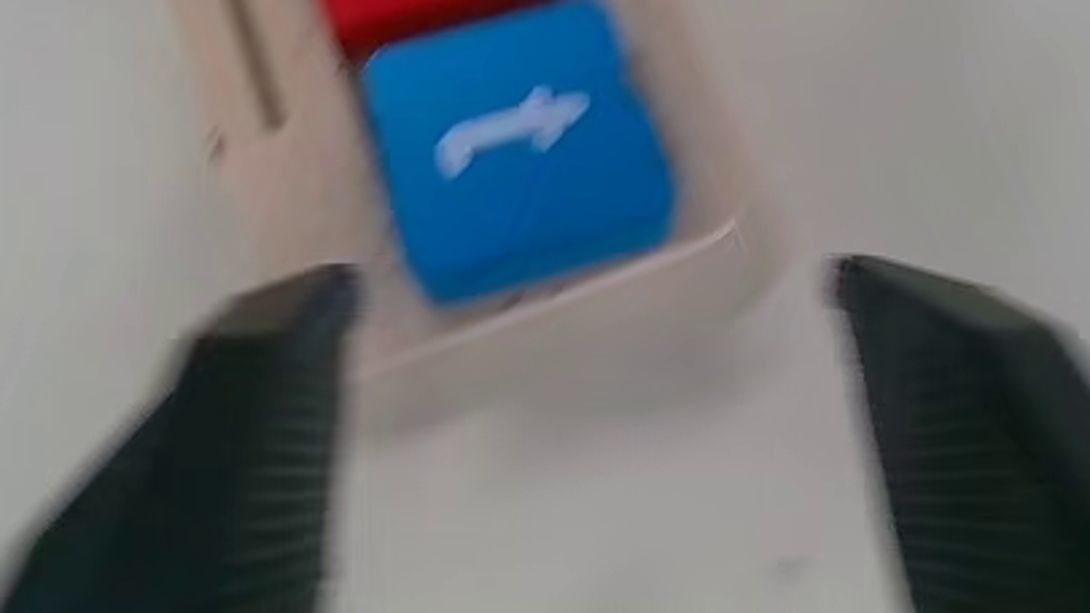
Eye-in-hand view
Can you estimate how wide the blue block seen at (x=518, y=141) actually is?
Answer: about 2.9 centimeters
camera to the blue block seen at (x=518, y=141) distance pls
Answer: about 11.6 centimeters
